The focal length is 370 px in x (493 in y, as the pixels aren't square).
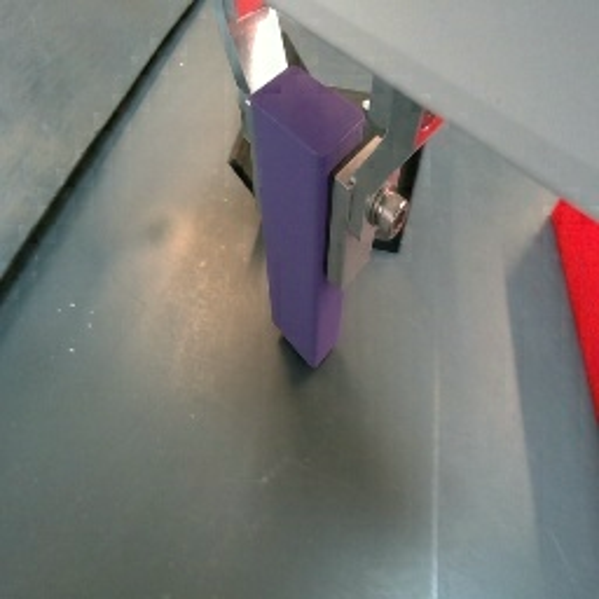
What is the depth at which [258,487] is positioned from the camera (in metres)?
0.166

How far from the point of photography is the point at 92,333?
20.4cm

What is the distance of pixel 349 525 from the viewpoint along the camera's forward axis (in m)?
0.158

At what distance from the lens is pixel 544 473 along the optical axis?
0.165m

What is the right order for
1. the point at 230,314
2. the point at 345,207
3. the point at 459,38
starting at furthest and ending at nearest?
the point at 230,314
the point at 345,207
the point at 459,38

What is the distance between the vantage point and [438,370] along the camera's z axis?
0.190 m

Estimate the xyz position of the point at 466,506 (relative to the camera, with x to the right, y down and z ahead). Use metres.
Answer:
(0.077, 0.069, 0.160)

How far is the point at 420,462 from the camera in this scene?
169 mm

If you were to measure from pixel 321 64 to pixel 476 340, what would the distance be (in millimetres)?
230

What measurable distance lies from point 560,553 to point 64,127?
0.337m

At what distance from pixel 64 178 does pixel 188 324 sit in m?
0.127

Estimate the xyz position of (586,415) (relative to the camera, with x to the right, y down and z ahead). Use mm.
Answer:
(144, 43, 177)

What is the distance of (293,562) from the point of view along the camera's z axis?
0.152m

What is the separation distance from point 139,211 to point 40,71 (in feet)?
0.336

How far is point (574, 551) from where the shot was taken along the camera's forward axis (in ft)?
0.496

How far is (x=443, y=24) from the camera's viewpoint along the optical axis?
6.1 cm

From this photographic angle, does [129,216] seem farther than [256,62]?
Yes

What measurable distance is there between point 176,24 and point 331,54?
16.0 centimetres

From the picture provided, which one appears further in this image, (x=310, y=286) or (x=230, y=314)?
(x=230, y=314)

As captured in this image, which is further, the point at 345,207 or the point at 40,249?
the point at 40,249

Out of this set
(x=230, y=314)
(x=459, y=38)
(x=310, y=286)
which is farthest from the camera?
(x=230, y=314)

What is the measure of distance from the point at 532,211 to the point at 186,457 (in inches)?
9.51

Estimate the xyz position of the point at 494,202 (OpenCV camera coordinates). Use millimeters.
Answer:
(136, -49, 244)
